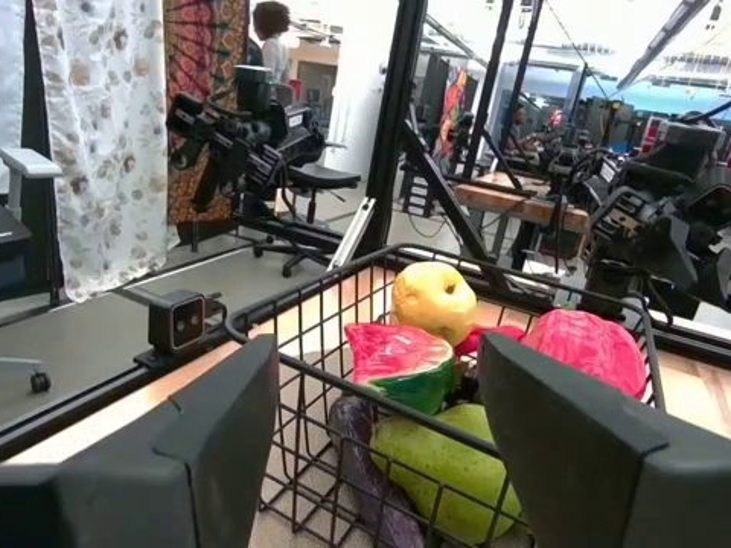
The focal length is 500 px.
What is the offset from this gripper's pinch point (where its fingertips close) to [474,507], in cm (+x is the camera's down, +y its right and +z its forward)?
(11.0, 5.6, 16.0)

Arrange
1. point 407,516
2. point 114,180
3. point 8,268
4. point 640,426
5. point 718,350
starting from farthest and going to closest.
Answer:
point 114,180, point 8,268, point 718,350, point 407,516, point 640,426

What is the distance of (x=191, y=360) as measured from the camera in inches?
17.34

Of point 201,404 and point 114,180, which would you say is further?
point 114,180

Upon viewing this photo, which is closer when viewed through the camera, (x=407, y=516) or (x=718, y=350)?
(x=407, y=516)

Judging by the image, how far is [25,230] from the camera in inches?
57.27

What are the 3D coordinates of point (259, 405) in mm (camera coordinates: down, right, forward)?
(22, -18, 82)

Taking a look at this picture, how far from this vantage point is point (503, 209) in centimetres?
210.1

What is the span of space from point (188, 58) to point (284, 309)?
125.89 inches

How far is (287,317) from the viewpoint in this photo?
0.605 m

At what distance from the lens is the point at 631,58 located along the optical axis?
458.9 centimetres

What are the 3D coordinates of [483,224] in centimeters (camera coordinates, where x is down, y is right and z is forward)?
(-22.8, 53.7, 227.4)

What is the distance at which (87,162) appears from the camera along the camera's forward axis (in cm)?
255.3

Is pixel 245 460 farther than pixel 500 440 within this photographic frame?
No

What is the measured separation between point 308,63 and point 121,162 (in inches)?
84.96

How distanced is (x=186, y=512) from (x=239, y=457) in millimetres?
18

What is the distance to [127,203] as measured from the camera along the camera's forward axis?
2.943 meters

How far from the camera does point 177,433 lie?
60 millimetres

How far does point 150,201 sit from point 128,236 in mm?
284

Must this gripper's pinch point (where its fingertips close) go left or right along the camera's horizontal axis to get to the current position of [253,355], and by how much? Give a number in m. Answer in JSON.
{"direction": "left", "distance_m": 0.024}

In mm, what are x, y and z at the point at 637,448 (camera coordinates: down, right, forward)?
(21, 33, 61)

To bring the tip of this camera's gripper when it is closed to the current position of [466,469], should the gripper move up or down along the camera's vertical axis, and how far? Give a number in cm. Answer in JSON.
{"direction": "down", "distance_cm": 9.1}

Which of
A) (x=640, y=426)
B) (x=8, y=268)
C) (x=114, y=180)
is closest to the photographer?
(x=640, y=426)

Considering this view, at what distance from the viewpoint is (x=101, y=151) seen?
2.635m

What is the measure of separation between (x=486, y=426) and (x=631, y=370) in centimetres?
8.8

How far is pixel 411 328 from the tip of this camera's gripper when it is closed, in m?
0.263

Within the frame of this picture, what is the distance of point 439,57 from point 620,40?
7.025ft
